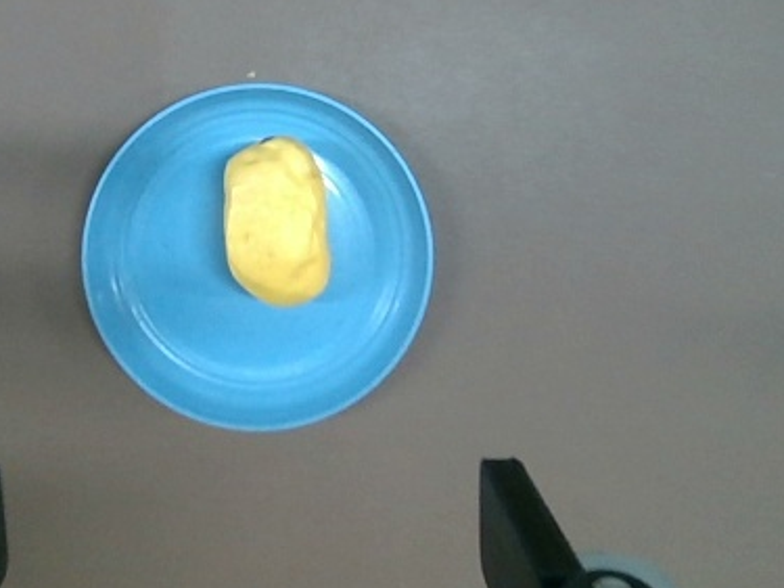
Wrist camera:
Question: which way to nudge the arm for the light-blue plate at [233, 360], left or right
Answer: left

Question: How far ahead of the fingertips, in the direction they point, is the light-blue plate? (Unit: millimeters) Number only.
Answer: 298

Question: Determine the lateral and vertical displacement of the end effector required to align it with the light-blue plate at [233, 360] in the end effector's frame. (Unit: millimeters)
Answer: left: 23, then down: 79

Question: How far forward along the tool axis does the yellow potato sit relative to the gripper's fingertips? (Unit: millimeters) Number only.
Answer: 262

